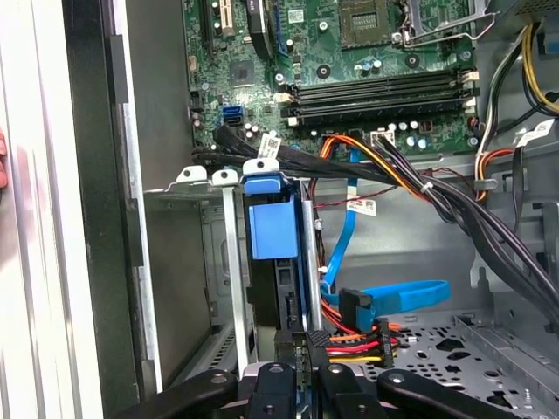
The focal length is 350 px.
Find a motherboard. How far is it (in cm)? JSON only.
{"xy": [298, 70], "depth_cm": 30.3}
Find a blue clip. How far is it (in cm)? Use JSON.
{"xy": [404, 297], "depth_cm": 19.3}
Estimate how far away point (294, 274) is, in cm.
17.0
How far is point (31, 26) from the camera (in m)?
0.347
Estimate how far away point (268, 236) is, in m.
0.166
